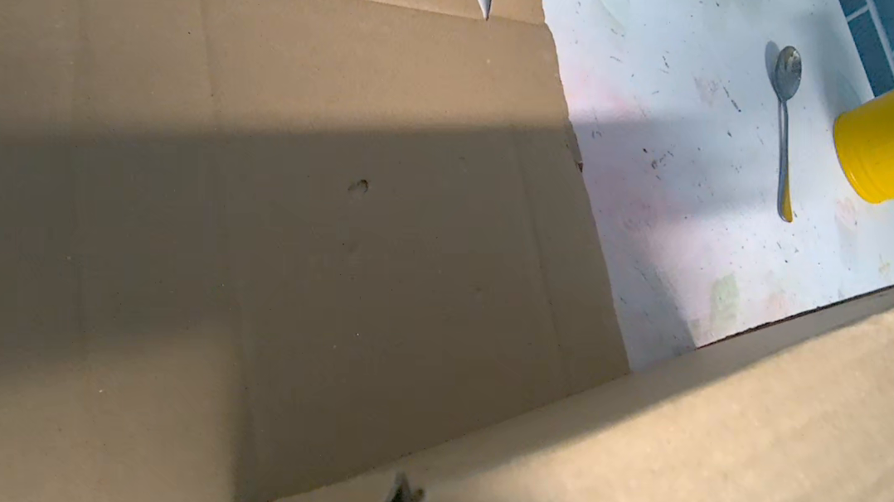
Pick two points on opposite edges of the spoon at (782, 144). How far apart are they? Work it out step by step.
True size ≈ 15.0 cm
Opposite edges: (778, 210), (788, 46)
Apparent size = √((788 − 778)² + (210 − 46)²) = 164 px
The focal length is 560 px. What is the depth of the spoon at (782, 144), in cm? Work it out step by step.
Depth = focal length × true size / apparent size = 560 × 15.0 / 164 = 51.2 cm
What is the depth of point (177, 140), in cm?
23.3
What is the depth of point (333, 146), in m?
0.268
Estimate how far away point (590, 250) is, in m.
0.340
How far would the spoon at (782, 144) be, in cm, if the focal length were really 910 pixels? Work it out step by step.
Depth = focal length × true size / apparent size = 910 × 15.0 / 164 = 83.2 cm
